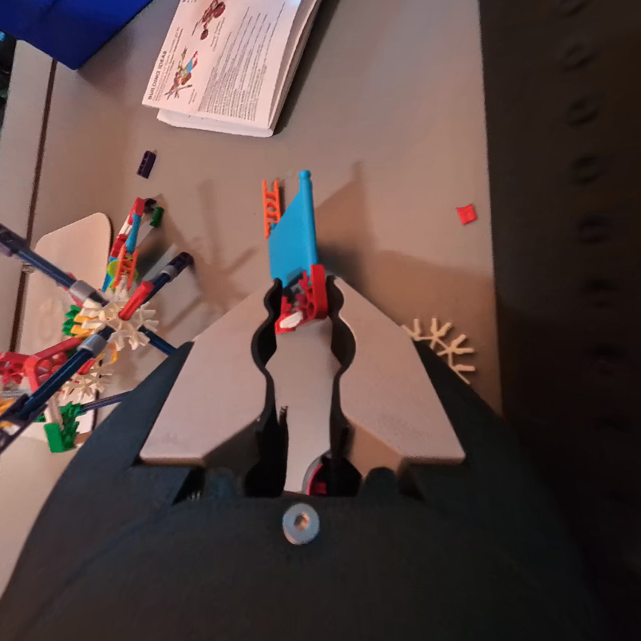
Which of the two, the surface at [409, 143] or the surface at [571, 228], is further from the camera?
the surface at [409, 143]
what is distance of the surface at [613, 482] to the camera
3.9 inches
which one is more distant the surface at [611, 203] or the surface at [393, 172]
the surface at [393, 172]
Which object, the surface at [440, 372] or the surface at [424, 80], has more distance to the camera?
the surface at [424, 80]
Measure the straight-line distance from the surface at [611, 203] to the surface at [409, 143].
3.6 inches
how far is it the surface at [613, 482] to the surface at [424, 80]
7.5 inches
